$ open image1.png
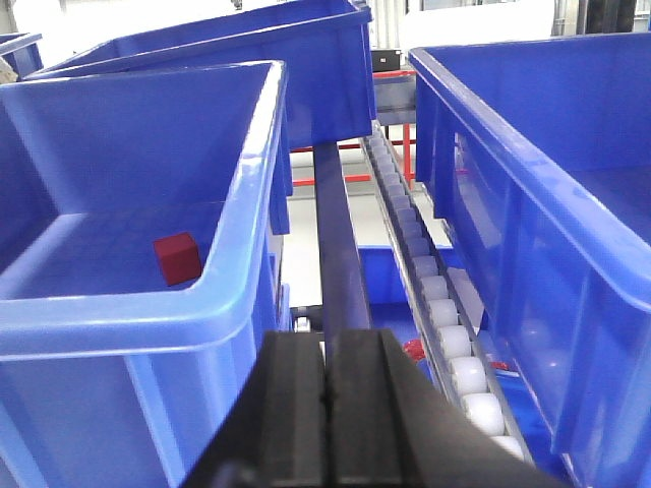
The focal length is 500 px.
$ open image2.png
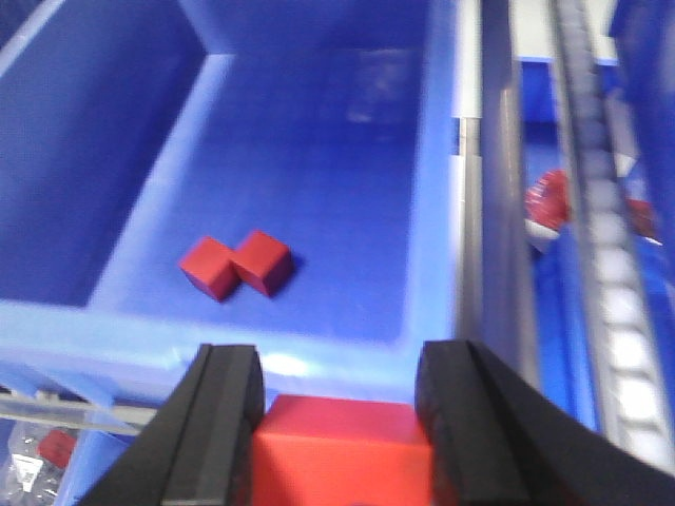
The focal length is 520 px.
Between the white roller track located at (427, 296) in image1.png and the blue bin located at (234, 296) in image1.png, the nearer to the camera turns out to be the blue bin.
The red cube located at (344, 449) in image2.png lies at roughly 9 centimeters from the camera.
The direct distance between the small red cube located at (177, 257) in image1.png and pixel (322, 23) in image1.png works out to 37 centimeters.
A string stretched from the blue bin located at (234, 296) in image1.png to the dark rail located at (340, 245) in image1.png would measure 32 centimeters.
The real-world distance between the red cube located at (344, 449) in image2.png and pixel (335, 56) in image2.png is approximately 58 centimeters.
